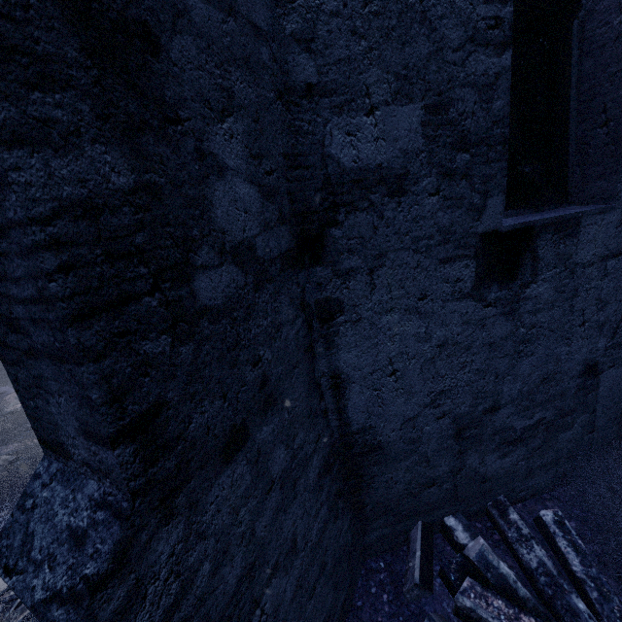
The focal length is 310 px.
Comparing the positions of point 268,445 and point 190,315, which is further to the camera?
point 268,445

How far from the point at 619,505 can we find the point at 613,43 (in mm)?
3666

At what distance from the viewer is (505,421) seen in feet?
9.23

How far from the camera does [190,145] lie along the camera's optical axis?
3.88 feet

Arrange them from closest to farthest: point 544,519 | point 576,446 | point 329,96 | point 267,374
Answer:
1. point 267,374
2. point 329,96
3. point 544,519
4. point 576,446

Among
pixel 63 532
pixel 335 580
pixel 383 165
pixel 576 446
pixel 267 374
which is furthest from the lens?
pixel 576 446

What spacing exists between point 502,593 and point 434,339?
1916 mm

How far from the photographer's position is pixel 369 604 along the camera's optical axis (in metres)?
2.59

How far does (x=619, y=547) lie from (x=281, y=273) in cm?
373

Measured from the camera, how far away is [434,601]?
2537mm

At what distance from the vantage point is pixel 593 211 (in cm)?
241

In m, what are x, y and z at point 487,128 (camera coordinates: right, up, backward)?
(1.16, 1.20, -2.05)

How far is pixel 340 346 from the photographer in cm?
224

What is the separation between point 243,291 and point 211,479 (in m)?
0.81

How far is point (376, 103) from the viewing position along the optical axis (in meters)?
1.86

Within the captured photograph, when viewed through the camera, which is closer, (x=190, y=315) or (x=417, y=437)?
(x=190, y=315)

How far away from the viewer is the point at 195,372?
3.90 ft

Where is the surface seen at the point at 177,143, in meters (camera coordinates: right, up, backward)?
(-0.48, 0.61, -1.12)

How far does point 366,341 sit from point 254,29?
1.89 m

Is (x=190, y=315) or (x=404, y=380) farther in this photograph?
(x=404, y=380)

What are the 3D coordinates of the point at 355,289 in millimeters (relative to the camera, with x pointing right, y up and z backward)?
(305, 151, -2148)

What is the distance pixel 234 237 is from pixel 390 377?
1629 millimetres

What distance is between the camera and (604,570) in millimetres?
2551
